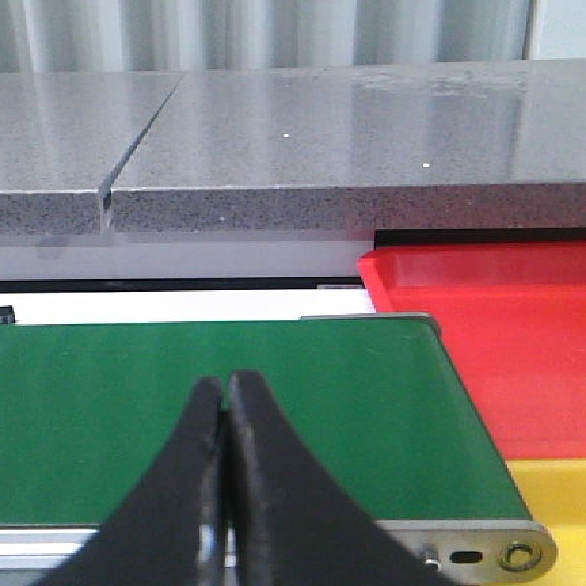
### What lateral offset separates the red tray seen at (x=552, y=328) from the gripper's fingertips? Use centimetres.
23.5 centimeters to the right

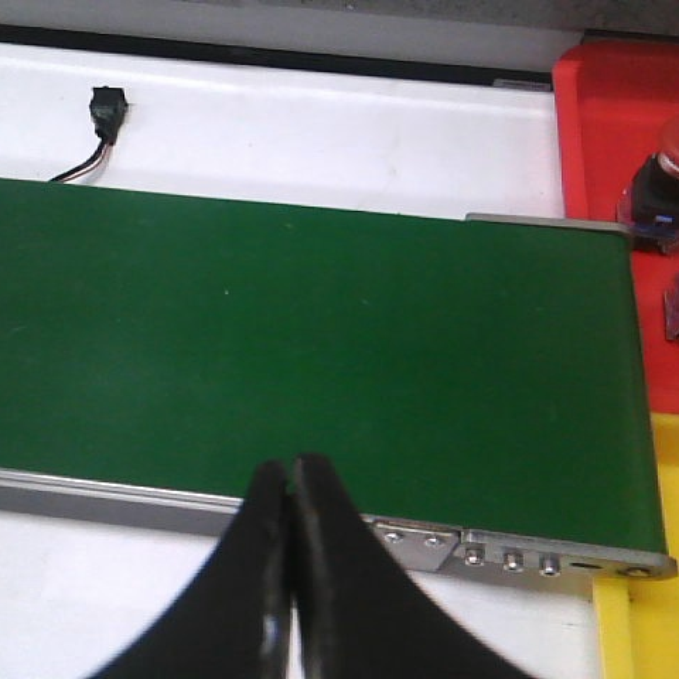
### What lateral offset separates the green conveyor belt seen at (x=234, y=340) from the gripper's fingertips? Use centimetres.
2.5 centimeters to the left

